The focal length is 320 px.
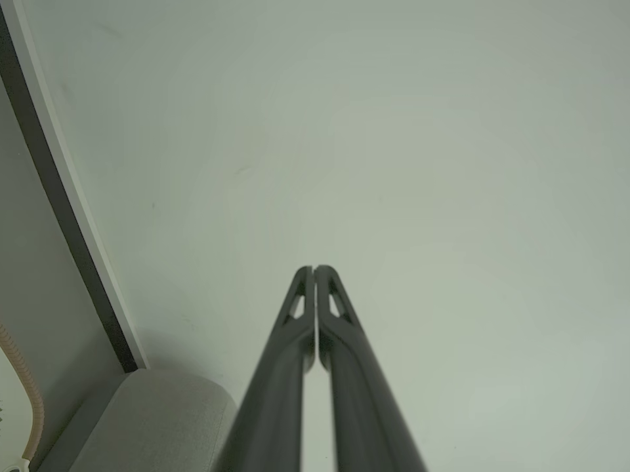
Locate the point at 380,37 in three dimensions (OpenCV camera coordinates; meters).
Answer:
(0.094, -0.284, 0.467)

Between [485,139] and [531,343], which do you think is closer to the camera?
[485,139]

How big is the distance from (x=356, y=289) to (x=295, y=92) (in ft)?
1.31

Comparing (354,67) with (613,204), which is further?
(613,204)

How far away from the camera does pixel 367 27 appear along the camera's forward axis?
46.2 cm

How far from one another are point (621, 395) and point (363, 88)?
3.449 ft

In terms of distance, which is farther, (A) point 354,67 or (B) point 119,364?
(B) point 119,364

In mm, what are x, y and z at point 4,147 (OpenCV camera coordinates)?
(-504, -146, 495)

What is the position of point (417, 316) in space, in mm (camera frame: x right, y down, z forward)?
(231, 181, 718)

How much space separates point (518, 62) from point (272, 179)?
41.9 cm

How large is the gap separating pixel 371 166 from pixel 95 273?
61.0 centimetres

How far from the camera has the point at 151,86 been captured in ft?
1.63

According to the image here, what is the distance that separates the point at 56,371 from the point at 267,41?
0.72 meters

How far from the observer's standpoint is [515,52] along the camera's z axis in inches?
18.67

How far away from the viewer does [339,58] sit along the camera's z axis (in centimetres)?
48.0

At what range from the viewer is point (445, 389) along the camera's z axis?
2.729 ft

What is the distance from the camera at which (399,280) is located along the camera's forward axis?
0.67 metres

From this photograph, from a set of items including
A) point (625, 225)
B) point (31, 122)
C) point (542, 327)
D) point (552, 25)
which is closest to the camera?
point (552, 25)

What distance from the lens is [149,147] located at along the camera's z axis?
1.778 ft

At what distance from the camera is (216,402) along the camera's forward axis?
0.64 metres

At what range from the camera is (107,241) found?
2.076 ft

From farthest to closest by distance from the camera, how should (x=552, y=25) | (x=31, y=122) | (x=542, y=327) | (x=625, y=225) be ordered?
(x=542, y=327)
(x=625, y=225)
(x=31, y=122)
(x=552, y=25)

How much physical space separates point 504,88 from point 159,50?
52.3 centimetres
